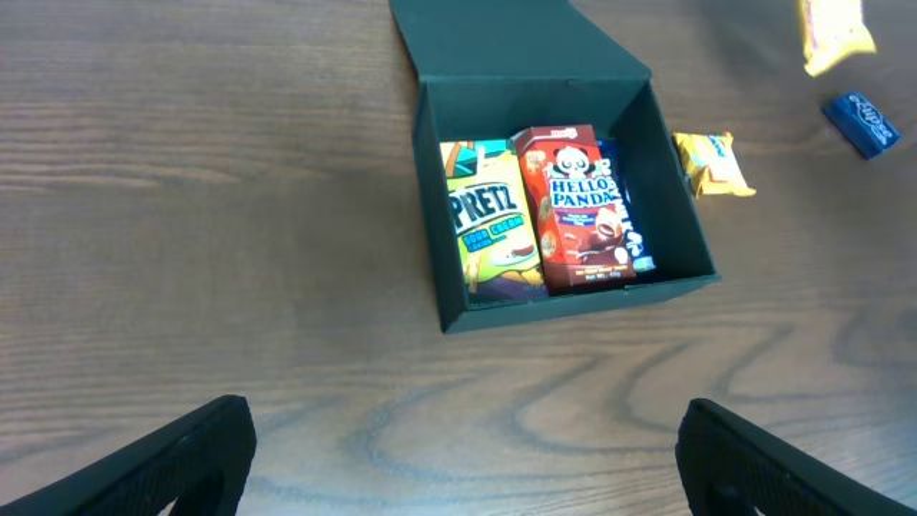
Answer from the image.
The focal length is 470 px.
how do i move the hand so it points straight at the lid at x=473, y=37, left/right and up/down
Give it in centimetres. Answer in a sentence.
Shift it 0.9 cm right and 6.7 cm up.
State the lateral offset of the red snack box at x=578, y=208 with respect to the gripper tips. Give it in centimetres. Tell me briefly.
9.2 cm right or so.
depth of the lid at x=473, y=37
Give it in centimetres. Tell me briefly.
41.1 cm or so.
What depth does the camera see the red snack box at x=578, y=208 at? Give it in centimetres. Tell me briefly.
37.3 cm.
